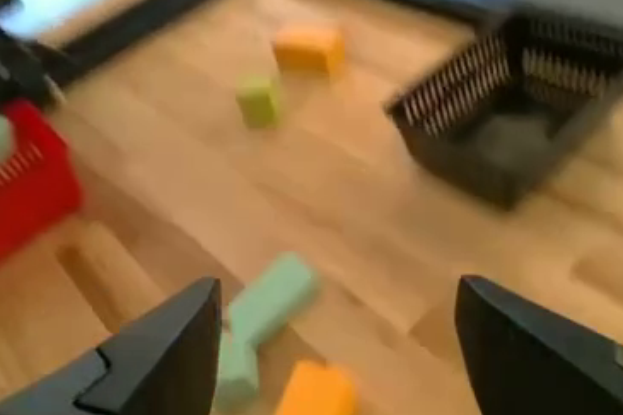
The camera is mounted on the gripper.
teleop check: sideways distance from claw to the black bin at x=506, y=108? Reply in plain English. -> That's 15.6 cm right.
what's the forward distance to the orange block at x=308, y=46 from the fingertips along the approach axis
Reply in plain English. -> 43.8 cm in the pointing direction.
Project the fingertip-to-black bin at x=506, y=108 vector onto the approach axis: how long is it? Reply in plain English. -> About 34.0 cm, forward only.
